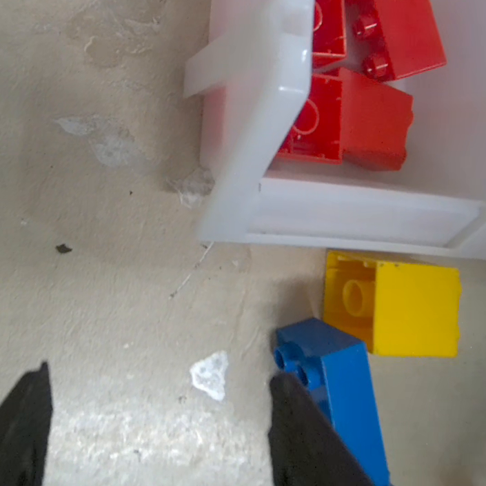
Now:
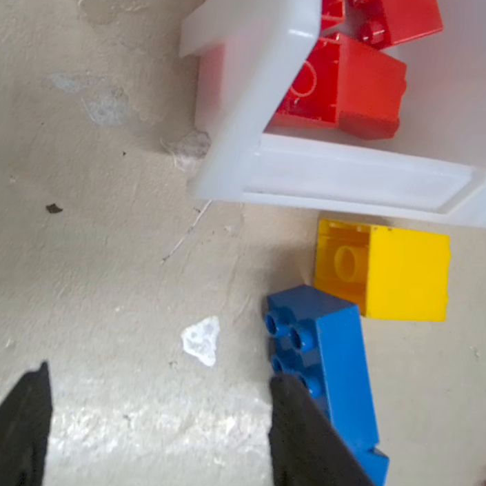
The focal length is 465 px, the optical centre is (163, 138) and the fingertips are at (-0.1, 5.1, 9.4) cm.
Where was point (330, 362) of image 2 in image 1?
[336, 398]
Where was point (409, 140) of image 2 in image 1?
[415, 173]
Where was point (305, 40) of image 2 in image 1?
[295, 94]
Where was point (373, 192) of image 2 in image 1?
[378, 229]
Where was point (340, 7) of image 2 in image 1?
[341, 44]
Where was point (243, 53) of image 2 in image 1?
[241, 99]
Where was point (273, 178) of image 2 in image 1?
[276, 218]
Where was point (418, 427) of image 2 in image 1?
[432, 460]
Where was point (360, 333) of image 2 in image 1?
[367, 368]
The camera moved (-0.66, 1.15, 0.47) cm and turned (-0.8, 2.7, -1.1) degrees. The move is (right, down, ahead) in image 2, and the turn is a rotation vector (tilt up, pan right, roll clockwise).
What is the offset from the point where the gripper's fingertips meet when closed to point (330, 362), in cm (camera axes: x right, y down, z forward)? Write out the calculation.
Match in image 1: (336, 398)
Lens distortion: small, but non-square pixels can throw off triangulation
Depth by eye ≈ 16.3 cm
Right of the camera ≈ 5.9 cm
Down from the camera ≈ 7.4 cm
Offset = (right, down, depth) − fingertips = (5.9, 7.4, 16.3) − (-0.1, 5.1, 9.4) = (6.0, 2.3, 6.9) cm
Between the fingers? no
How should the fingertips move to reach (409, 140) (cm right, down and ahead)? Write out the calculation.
Match in image 1: (415, 173)
Lens distortion: small, but non-square pixels can throw off triangulation
Depth by eye ≈ 20.5 cm
Right of the camera = (x − centre x) × depth / focal length = (409 − 163) × 20.5 / 465 = 10.8 cm
Down from the camera = (y − centre y) × depth / focal length = (140 − 138) × 20.5 / 465 = 0.1 cm
Offset = (right, down, depth) − fingertips = (10.8, 0.1, 20.5) − (-0.1, 5.1, 9.4) = (10.9, -5.0, 11.1) cm
Between the fingers? no
